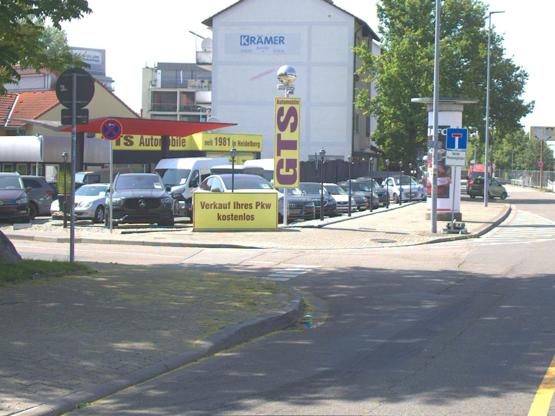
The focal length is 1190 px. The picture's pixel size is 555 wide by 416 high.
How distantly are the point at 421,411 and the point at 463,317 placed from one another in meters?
5.54

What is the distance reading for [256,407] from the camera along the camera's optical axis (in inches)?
334

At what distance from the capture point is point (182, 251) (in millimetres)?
25674

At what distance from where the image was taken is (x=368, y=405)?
28.2 ft

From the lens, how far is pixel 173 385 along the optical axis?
9.48 metres

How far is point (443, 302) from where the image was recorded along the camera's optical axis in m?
15.4

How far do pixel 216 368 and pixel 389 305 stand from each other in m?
5.07

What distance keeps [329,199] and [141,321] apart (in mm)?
34624

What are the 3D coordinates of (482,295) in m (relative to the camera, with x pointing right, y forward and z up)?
(2.79, 16.20, -1.18)

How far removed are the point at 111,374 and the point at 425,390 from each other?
8.14 ft

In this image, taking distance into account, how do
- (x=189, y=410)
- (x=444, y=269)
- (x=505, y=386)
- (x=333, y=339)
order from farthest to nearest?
(x=444, y=269)
(x=333, y=339)
(x=505, y=386)
(x=189, y=410)

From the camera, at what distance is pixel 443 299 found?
15796 mm

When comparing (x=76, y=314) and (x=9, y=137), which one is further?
(x=9, y=137)

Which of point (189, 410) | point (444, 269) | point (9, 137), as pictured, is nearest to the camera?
point (189, 410)

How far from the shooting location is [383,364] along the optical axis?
10493 millimetres

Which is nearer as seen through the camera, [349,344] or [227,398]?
[227,398]

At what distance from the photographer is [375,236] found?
3216 centimetres

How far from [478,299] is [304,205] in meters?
25.4

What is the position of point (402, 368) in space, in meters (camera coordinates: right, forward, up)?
(1.07, 10.21, -1.37)

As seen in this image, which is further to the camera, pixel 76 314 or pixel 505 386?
pixel 76 314

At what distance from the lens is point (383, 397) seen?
8.84 meters

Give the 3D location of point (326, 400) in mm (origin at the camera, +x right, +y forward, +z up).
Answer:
(362, 8772, -1411)

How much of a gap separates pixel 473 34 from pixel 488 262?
58.8m
